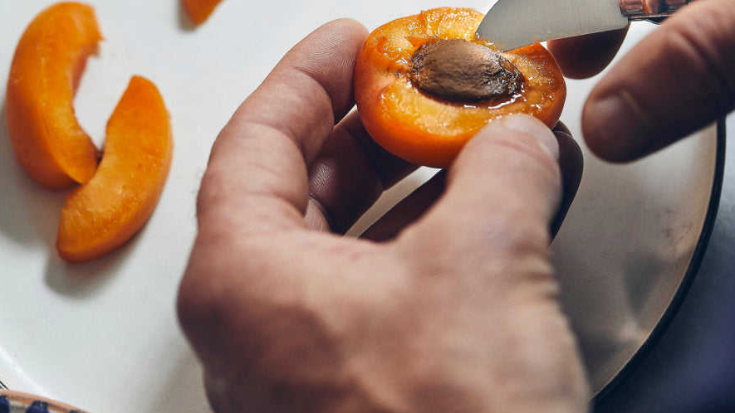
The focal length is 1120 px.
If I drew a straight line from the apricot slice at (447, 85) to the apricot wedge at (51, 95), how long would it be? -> That's roughly 0.108 m.
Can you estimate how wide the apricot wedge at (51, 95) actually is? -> Just about 0.017 m.
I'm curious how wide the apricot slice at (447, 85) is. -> I'd say 0.047 m.
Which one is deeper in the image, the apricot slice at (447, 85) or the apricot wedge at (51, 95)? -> I think the apricot wedge.
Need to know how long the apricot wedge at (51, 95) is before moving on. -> Roughly 0.047 m.
